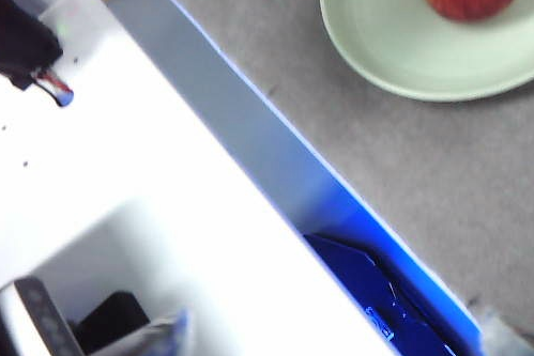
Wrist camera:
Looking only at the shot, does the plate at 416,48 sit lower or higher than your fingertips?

Higher.

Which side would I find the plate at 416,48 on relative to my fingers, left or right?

Right.

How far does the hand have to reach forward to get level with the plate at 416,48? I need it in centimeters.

25.8 cm.

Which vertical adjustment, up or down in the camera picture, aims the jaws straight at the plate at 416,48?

Up.

